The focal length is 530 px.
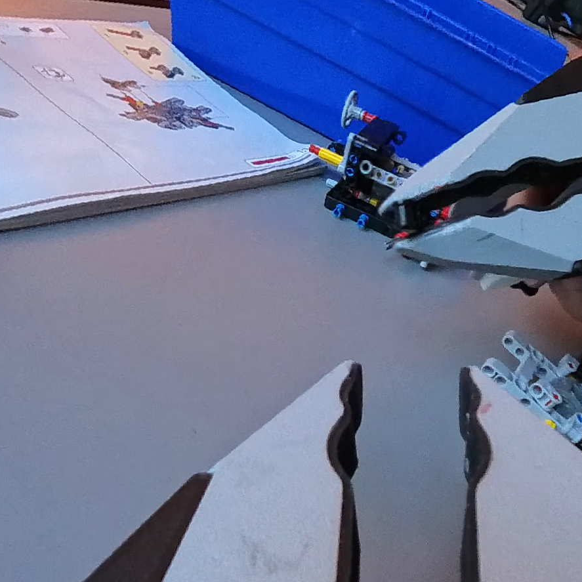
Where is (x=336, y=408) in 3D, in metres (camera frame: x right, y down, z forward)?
(0.010, 0.025, 0.109)

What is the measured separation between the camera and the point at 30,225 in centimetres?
28.1

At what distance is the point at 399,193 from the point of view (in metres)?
0.190

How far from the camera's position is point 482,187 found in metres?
0.194

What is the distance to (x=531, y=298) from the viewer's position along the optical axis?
1.140 feet

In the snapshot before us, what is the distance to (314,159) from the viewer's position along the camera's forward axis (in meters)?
0.393

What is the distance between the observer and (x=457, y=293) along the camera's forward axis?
0.327m

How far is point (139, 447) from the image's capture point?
0.641ft

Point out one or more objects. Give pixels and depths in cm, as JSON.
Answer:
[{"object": "open booklet", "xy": [42, 117], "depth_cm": 35.2}, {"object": "grey table", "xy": [56, 403], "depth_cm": 20.5}]

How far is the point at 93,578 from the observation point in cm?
7.6

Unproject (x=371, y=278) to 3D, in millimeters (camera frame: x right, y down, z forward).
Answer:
(50, -6, 318)
